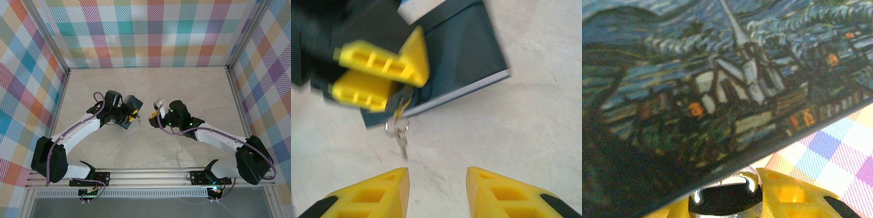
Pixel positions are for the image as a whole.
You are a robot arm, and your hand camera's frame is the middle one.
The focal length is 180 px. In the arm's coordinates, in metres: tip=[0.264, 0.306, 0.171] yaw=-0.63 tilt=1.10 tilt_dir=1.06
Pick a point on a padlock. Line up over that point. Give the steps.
Padlock: at (401, 96)
Going straight down, the gripper lands at: (466, 212)
Gap right in the picture: about -0.029 m
Gap up in the picture: about 0.064 m
Picture right, in the arm's axes = (cos(yaw), sin(yaw)) = (cos(-0.63), sin(-0.63)) = (0.808, -0.589)
Picture up, in the arm's axes = (-sin(yaw), cos(yaw)) = (0.589, 0.808)
Move = gap right * picture right + gap up * picture up = -0.029 * (0.808, -0.589) + 0.064 * (0.589, 0.808) = (0.014, 0.069) m
Goal = tip + move = (0.264, 0.306) + (0.014, 0.069) = (0.278, 0.375) m
Distance to move = sqrt(0.014^2 + 0.069^2) = 0.070 m
Lined up before moving (within 0.02 m)? 0.070 >= 0.02, so no
